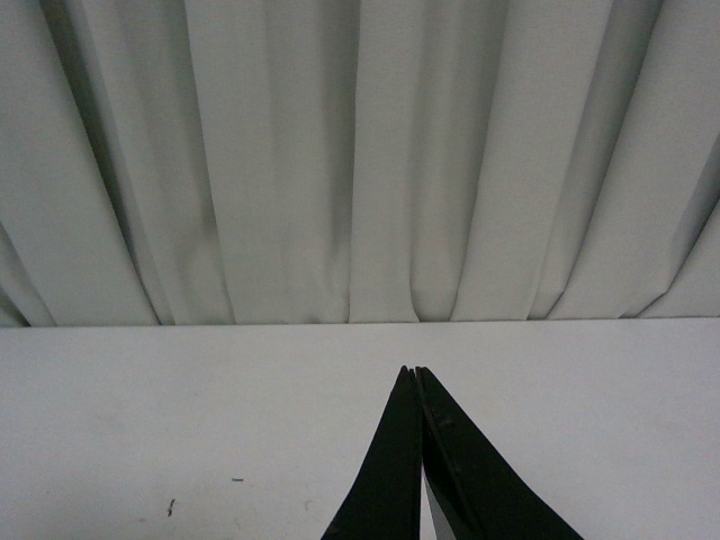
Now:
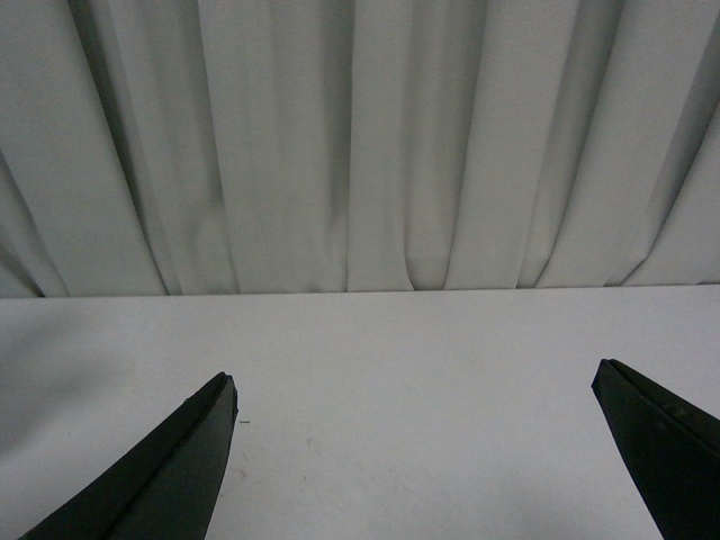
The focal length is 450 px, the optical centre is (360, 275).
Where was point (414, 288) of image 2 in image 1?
[419, 319]
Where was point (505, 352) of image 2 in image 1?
[517, 395]
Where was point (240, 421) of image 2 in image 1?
[232, 479]
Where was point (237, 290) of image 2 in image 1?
[233, 321]
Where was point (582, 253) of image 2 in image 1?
[599, 285]
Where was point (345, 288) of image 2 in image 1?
[347, 319]
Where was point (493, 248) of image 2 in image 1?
[504, 280]
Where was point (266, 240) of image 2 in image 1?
[262, 271]
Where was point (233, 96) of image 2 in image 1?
[225, 123]
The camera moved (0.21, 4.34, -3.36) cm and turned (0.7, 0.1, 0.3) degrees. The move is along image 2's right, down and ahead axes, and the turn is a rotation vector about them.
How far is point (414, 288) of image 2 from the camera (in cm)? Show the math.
Same point in image 1: (419, 319)
Lens distortion: small
With the camera's turn undone = (419, 319) rotated by (-0.7, -0.1, -0.3) degrees = (419, 324)
Disparity in y = 324 - 288 = 36 px
Pixels from centre = 324 - 275 = 49 px
Depth = (focal length * move down - pixels from centre * move ahead) / disparity = (450 * 4.34 - 49 * (-3.36)) / 36 = (1953 - (-164.64)) / 36 = 2117.64 / 36 = 58.8 cm
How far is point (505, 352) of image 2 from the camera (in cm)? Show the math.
Same point in image 1: (517, 395)
Lens distortion: small
With the camera's turn undone = (517, 395) rotated by (-0.7, -0.1, -0.3) degrees = (517, 400)
Disparity in y = 400 - 352 = 48 px
Pixels from centre = 400 - 275 = 125 px
Depth = (focal length * move down - pixels from centre * move ahead) / disparity = (450 * 4.34 - 125 * (-3.36)) / 48 = (1953 - (-420)) / 48 = 2373 / 48 = 49.4 cm
